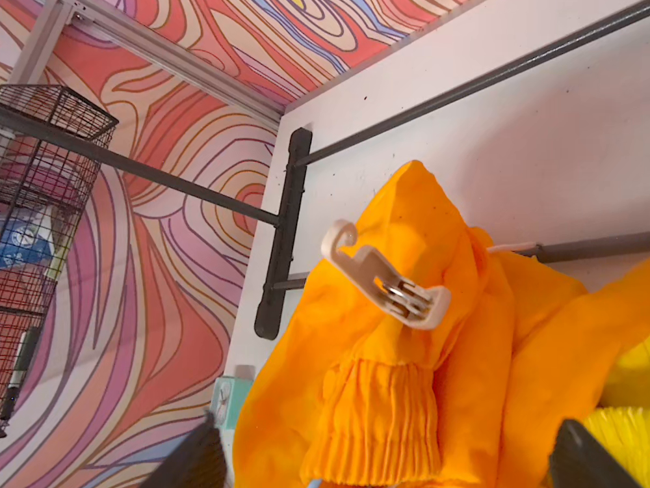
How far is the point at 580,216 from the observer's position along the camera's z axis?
33.1 centimetres

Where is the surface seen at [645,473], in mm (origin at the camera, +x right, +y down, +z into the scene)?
(120, 80, 156)

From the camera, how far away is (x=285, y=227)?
0.689 meters

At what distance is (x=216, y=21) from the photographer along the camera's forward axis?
707 mm

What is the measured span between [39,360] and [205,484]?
0.709 metres

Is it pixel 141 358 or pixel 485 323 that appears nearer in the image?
pixel 485 323

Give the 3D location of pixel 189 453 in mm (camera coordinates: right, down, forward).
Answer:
(-23, 34, 85)

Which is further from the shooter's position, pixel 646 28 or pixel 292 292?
pixel 292 292

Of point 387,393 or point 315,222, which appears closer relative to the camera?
point 387,393

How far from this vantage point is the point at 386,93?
603 millimetres

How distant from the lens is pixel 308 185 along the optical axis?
70.4cm

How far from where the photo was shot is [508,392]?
20.2cm

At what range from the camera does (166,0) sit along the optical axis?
2.255 ft

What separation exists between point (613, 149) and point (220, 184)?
2.222ft

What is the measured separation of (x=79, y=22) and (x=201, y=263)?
40.5 cm

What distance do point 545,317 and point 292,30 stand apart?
1.984 feet

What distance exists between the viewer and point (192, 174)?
0.818 m

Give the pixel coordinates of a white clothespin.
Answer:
(385, 287)
